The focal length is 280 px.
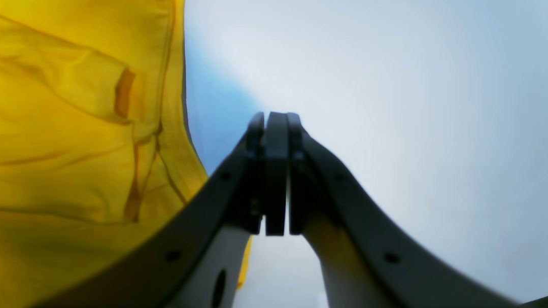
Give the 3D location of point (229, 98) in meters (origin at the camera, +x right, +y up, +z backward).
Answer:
(-0.030, 0.037, -0.185)

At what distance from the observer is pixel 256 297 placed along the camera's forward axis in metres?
0.202

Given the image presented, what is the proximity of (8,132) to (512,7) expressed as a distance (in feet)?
1.152

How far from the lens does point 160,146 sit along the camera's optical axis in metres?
0.184

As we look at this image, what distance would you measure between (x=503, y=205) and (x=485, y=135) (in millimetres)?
59

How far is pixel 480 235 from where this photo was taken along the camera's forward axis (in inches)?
8.34

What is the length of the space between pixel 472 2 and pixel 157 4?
212mm

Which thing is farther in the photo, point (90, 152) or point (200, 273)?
point (90, 152)

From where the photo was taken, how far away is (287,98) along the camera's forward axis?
0.189 m

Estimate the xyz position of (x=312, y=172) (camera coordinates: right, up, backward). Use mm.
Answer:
(12, -6, -88)

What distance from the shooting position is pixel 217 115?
186 millimetres

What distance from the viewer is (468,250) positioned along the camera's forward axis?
212 millimetres

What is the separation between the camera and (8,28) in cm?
16.9

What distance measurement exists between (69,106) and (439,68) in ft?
0.817

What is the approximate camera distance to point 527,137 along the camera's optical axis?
20.6 centimetres

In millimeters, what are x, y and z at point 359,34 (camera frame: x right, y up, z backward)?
(58, 81, -188)

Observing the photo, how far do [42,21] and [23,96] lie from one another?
0.158 ft

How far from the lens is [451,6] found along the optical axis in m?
0.190

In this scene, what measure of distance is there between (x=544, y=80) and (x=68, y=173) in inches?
13.51

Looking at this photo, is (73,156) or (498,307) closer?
(498,307)
